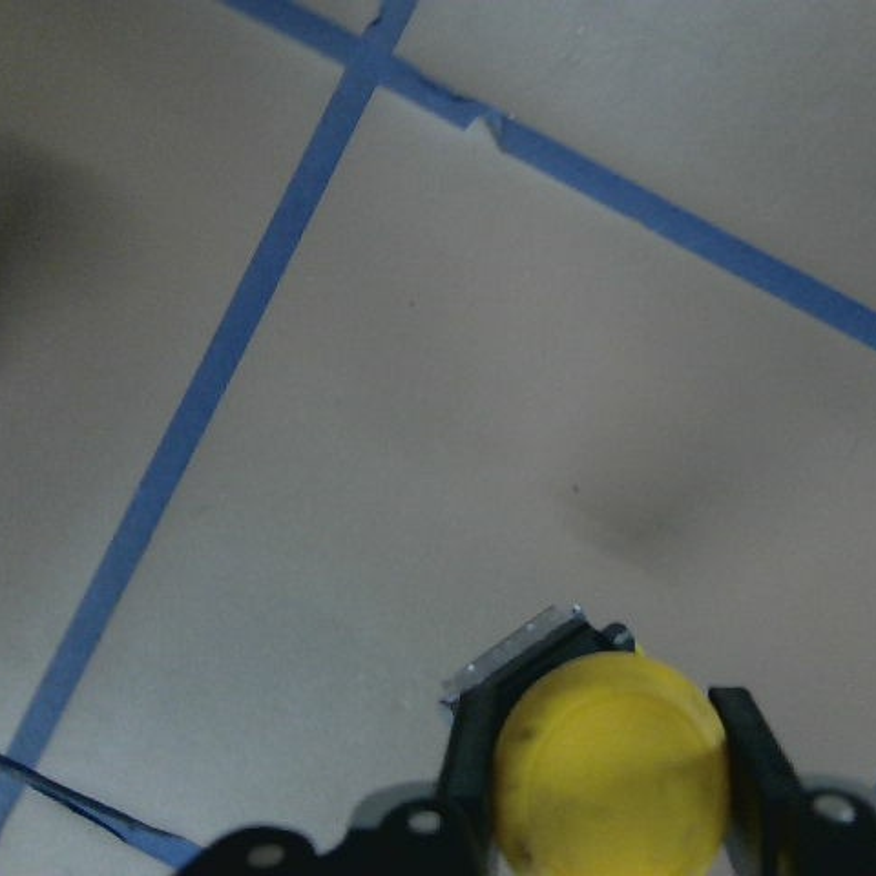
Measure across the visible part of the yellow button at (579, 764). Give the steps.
Physical span: about 3.7 cm
Opposite edges: (495, 764), (727, 764)
Apparent span = 727 - 495 = 232 px
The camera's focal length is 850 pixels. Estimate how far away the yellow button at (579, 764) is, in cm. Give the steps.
Depth = focal length * physical span / apparent span = 850 * 3.7 / 232 = 13.6 cm
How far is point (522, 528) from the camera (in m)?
0.26
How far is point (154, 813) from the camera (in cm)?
25.9
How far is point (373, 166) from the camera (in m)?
0.25
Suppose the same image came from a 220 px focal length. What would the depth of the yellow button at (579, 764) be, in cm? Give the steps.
Depth = focal length * physical span / apparent span = 220 * 3.7 / 232 = 3.5 cm
